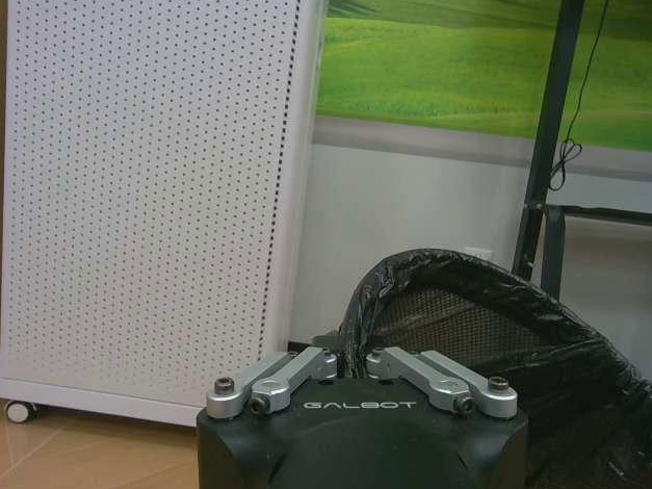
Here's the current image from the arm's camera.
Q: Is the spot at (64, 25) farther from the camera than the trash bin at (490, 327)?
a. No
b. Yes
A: b.
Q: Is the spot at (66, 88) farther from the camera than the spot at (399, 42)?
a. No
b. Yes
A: a.
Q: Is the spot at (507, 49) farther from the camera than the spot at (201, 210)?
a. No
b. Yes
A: b.
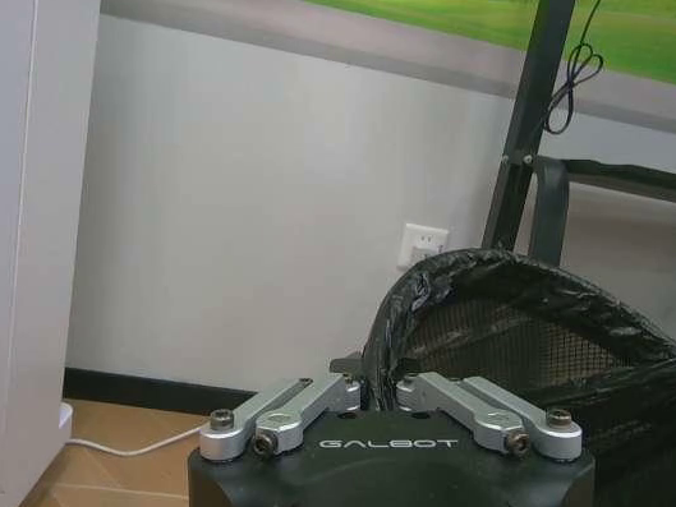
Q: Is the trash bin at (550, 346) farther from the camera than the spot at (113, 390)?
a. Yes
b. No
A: b.
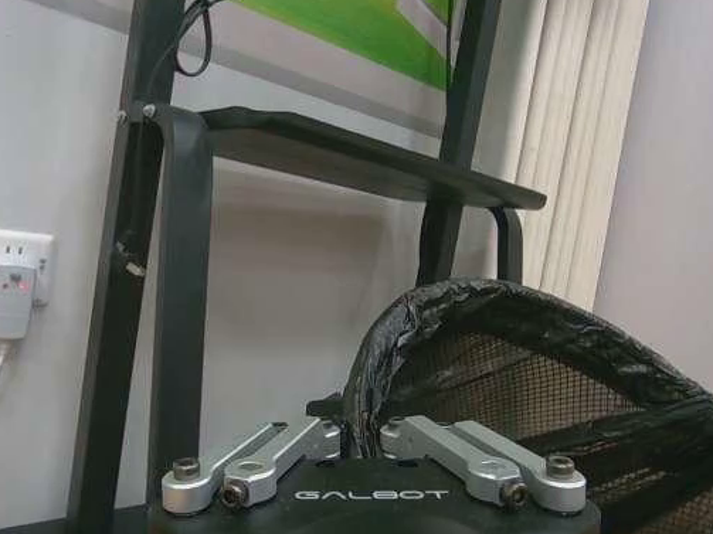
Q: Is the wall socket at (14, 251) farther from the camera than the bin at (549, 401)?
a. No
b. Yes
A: b.
